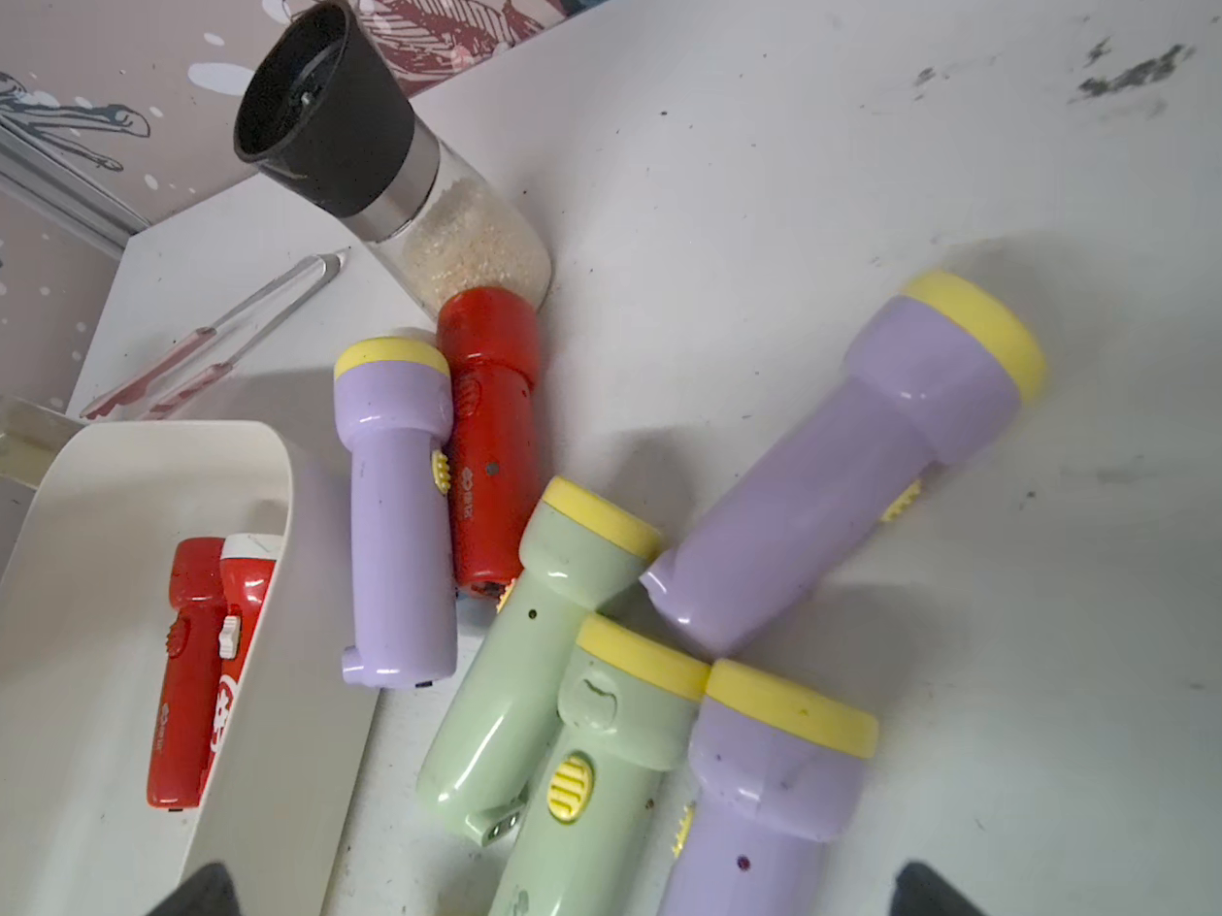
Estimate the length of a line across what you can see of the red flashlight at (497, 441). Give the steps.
Physical size ≈ 3.5 cm
Edges: (451, 445), (536, 439)
Size in the image = √((536 - 451)² + (445 - 439)²) = 85 px
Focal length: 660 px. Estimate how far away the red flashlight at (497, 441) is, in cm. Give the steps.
Distance from the camera = focal length · physical size / size in the image = 660 · 3.5 / 85 = 27.2 cm
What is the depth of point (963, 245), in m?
0.22
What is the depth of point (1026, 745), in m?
0.17
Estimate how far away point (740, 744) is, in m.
0.17
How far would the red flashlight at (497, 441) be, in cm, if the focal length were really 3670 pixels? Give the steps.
Distance from the camera = focal length · physical size / size in the image = 3670 · 3.5 / 85 = 151.1 cm
